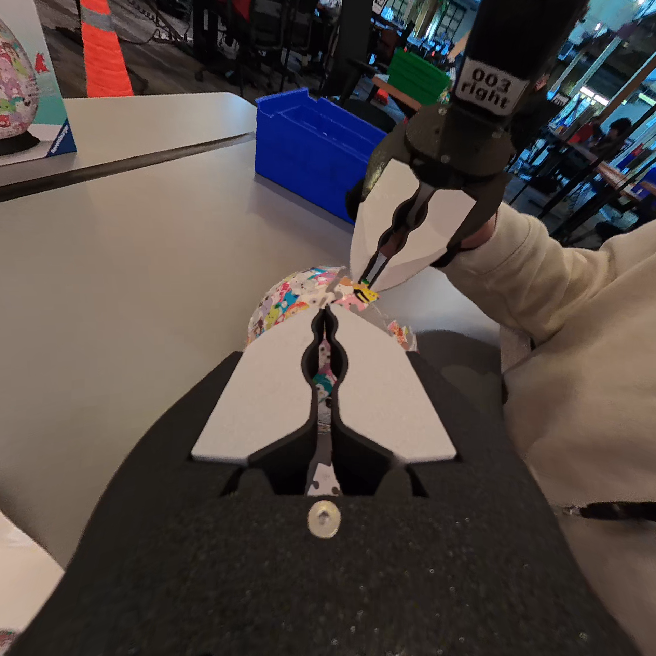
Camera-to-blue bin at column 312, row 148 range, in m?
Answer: 0.419 meters
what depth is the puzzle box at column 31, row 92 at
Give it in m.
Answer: 0.287 meters
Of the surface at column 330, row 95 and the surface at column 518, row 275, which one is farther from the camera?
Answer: The surface at column 330, row 95
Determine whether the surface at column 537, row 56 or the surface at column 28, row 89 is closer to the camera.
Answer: The surface at column 537, row 56
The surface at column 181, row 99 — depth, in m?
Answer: 0.549 meters
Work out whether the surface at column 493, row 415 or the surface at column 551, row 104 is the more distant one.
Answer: The surface at column 551, row 104
